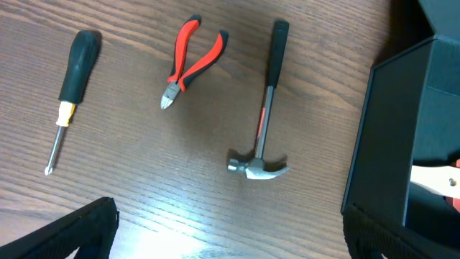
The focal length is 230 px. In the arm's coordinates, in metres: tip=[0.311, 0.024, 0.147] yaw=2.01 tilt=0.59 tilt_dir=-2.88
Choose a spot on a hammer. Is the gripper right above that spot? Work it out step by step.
Hammer: pixel (251, 167)
Where the gripper would land: (212, 179)
Gap right in the image ~ 0.040 m
Gap up in the image ~ 0.013 m
Image right, in the arm's axes = (cos(yaw), sin(yaw)) = (cos(2.01), sin(2.01)) = (-0.425, 0.905)
Image up, in the arm's axes = (-sin(yaw), cos(yaw)) = (-0.905, -0.425)
Move = gap right * image right + gap up * image up = 0.040 * (-0.425, 0.905) + 0.013 * (-0.905, -0.425) = (-0.029, 0.031) m
New position = tip + move = (0.311, 0.024) + (-0.029, 0.031) = (0.282, 0.055) m
Distance to move = sqrt((-0.029)**2 + 0.031**2) = 0.042 m
Lined up (within 0.02 m)? 0.042 >= 0.02, so no
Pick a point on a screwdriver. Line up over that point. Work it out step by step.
Screwdriver: pixel (85, 47)
Where the gripper would land: (212, 179)
Gap right in the image ~ -0.133 m
Gap up in the image ~ 0.132 m
Image right, in the arm's axes = (cos(yaw), sin(yaw)) = (cos(2.01), sin(2.01)) = (-0.425, 0.905)
Image up, in the arm's axes = (-sin(yaw), cos(yaw)) = (-0.905, -0.425)
Move = gap right * image right + gap up * image up = -0.133 * (-0.425, 0.905) + 0.132 * (-0.905, -0.425) = (-0.063, -0.176) m
New position = tip + move = (0.311, 0.024) + (-0.063, -0.176) = (0.248, -0.152) m
Distance to move = sqrt((-0.063)**2 + (-0.176)**2) = 0.187 m
Lined up already (within 0.02 m)? 0.187 >= 0.02, so no
